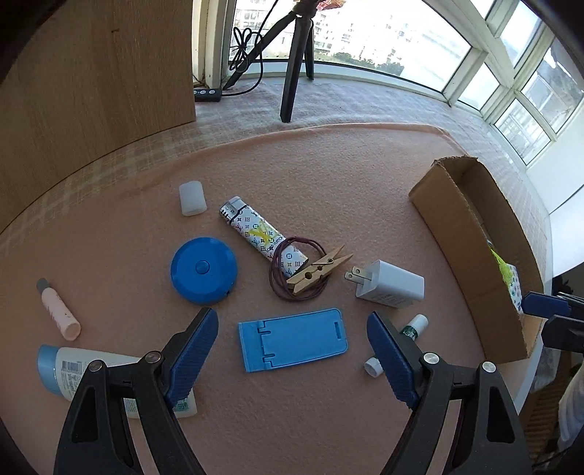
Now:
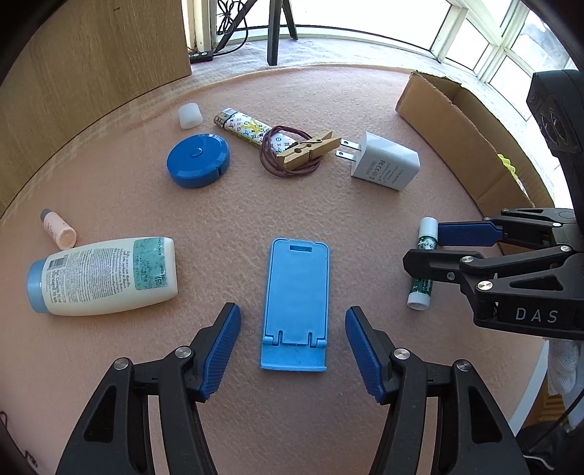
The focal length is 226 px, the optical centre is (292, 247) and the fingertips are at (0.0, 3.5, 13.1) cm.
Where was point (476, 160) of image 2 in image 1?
[478, 269]
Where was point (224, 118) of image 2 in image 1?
[231, 214]
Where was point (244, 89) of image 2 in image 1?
[253, 160]
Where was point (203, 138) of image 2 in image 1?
[209, 247]
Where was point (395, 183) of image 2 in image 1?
[397, 305]
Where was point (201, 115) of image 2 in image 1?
[205, 201]
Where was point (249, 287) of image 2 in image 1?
[258, 406]
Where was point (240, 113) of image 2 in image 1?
[249, 206]
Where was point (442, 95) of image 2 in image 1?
[460, 195]
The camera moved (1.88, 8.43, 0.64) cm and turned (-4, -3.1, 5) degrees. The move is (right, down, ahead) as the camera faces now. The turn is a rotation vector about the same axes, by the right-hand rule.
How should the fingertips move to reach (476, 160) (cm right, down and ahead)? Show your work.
In image 1: (478, 269)
Lens distortion: too large to triangulate
Depth ≈ 16.8 cm
Right of the camera ≈ 19.6 cm
Down from the camera ≈ -9.2 cm
From the fingertips = (right, down, depth) − fingertips = (19.6, -9.2, 16.8) − (0.0, 3.5, 13.1) = (19.6, -12.7, 3.7) cm
If I closed now, would that point be between the fingertips? no
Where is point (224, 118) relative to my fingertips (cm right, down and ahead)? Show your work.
In image 1: (231, 214)
Lens distortion: too large to triangulate
Depth ≈ 18.1 cm
Right of the camera ≈ -6.5 cm
Down from the camera ≈ -12.2 cm
From the fingertips = (right, down, depth) − fingertips = (-6.5, -12.2, 18.1) − (0.0, 3.5, 13.1) = (-6.5, -15.7, 5.0) cm
If I closed now, would that point be between the fingertips? no
